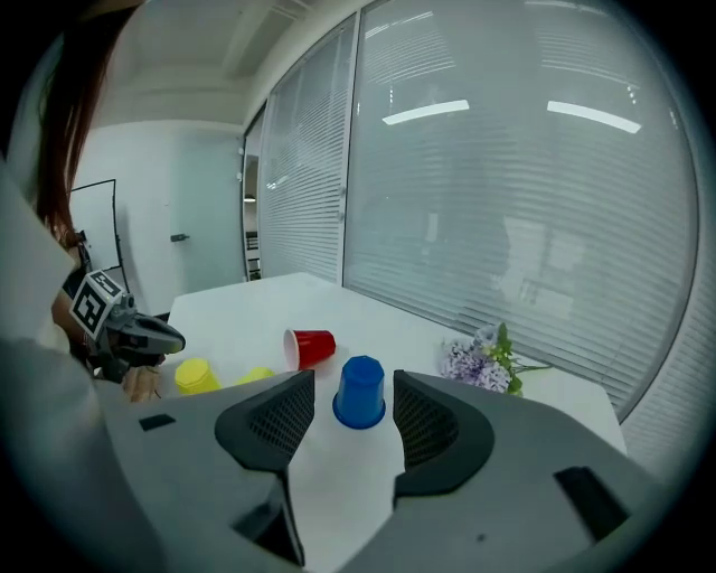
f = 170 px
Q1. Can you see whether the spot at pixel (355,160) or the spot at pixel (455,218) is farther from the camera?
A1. The spot at pixel (355,160)

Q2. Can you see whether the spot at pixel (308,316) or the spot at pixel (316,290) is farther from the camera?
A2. The spot at pixel (316,290)

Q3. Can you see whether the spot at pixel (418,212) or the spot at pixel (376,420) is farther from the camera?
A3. The spot at pixel (418,212)

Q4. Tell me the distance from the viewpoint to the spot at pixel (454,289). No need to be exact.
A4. ~41 cm

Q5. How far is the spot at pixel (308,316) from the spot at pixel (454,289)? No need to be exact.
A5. ~40 cm

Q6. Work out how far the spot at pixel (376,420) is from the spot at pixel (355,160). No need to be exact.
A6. ~72 cm

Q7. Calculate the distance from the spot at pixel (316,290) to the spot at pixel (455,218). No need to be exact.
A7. ~51 cm

